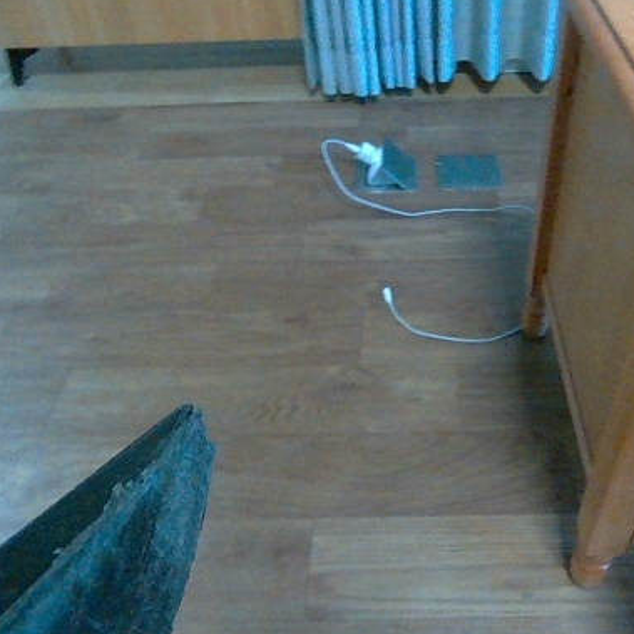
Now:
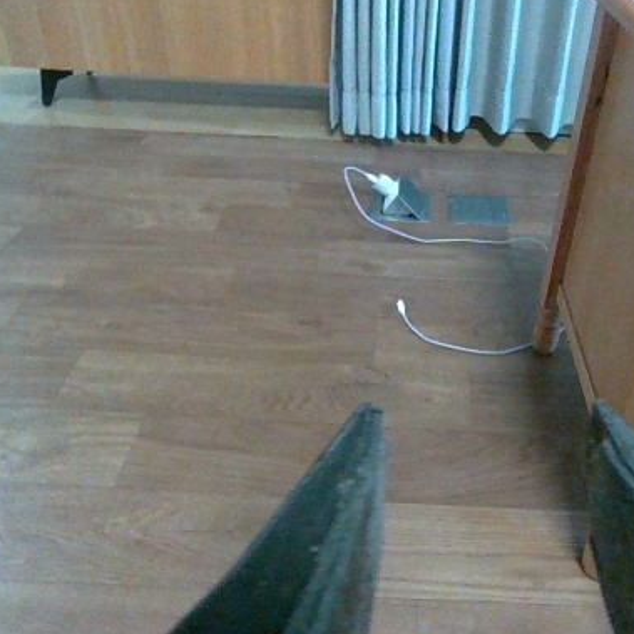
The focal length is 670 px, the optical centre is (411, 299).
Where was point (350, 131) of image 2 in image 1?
[330, 90]
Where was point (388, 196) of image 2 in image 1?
[373, 165]
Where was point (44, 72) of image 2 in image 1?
[9, 52]
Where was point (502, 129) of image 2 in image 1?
[491, 75]
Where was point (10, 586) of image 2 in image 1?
hidden
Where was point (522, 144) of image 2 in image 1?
[513, 88]
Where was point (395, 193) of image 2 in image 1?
[379, 162]
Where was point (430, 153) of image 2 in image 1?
[416, 107]
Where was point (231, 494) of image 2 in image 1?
[224, 517]
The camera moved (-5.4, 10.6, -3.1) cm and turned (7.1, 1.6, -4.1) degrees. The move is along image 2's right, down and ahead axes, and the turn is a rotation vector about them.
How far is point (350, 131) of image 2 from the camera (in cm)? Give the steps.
Match in image 1: (330, 90)
Lens distortion: small
Corrected for the turn = (330, 90) rotated by (-7.1, -1.6, 4.1) degrees = (326, 172)
Parallax in y = 172 - 131 = 41 px
Pixels from centre = 172 - 299 = -127 px
Depth = (focal length * move down - pixels from centre * move ahead) / parallax = (670 * 10.6 - (-127) * (-3.1)) / 41 = (7102 - 393.7) / 41 = 6708.3 / 41 = 163.6 cm
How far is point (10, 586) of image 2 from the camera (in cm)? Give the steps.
Match in image 1: hidden, so can't triangulate
Depth ~ 65.3 cm
